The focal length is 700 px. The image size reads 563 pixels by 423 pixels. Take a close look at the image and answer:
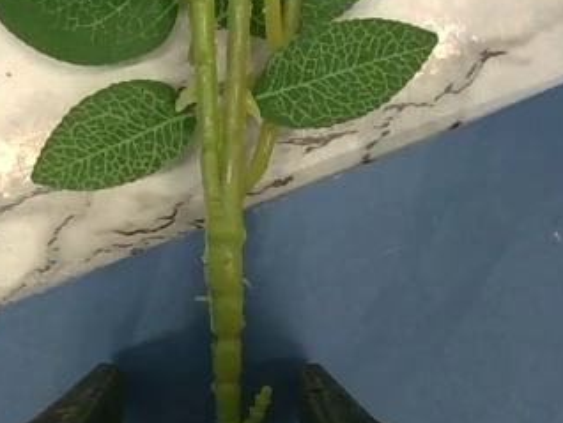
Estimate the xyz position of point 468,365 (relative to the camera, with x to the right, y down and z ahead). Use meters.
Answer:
(0.043, 0.036, 0.160)

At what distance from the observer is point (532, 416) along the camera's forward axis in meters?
0.16

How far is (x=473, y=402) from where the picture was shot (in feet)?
0.53

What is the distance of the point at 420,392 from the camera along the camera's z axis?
16.0 cm

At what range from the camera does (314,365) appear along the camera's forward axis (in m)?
0.14

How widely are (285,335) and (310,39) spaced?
63 mm

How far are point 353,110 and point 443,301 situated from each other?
48mm

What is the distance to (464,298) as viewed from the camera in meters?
0.16

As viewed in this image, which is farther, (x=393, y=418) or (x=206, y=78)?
(x=393, y=418)

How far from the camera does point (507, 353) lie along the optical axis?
161 mm

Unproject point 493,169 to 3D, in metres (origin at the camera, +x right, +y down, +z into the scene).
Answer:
(0.046, -0.009, 0.156)

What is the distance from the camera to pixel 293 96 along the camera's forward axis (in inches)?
5.59

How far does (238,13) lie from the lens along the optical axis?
13.6 cm

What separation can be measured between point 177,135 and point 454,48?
61 mm

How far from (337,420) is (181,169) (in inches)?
2.61

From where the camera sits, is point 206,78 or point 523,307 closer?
point 206,78

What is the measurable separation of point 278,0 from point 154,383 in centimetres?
8.5

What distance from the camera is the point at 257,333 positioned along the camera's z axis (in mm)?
154

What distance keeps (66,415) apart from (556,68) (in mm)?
123

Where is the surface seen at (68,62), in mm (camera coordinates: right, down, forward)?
(-43, -30, 141)
